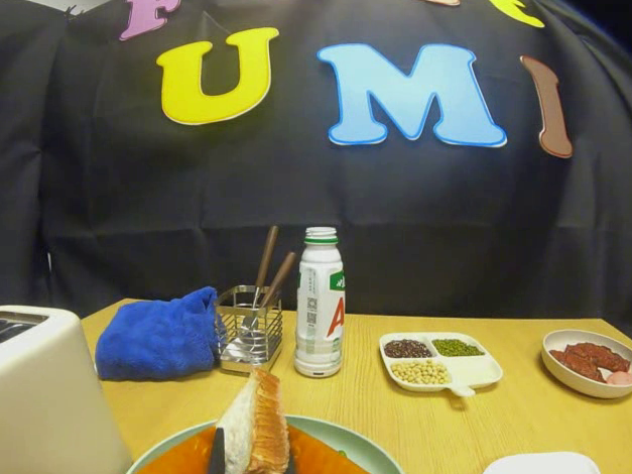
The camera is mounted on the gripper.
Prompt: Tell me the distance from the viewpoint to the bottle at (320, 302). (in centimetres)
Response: 37.7

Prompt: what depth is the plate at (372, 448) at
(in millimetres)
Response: 207

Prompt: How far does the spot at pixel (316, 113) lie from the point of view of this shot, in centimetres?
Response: 64.9

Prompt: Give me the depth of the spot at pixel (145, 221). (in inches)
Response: 28.3

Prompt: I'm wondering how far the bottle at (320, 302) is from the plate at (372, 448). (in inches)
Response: 8.0

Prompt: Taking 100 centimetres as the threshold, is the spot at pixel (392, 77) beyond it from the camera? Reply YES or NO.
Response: NO.

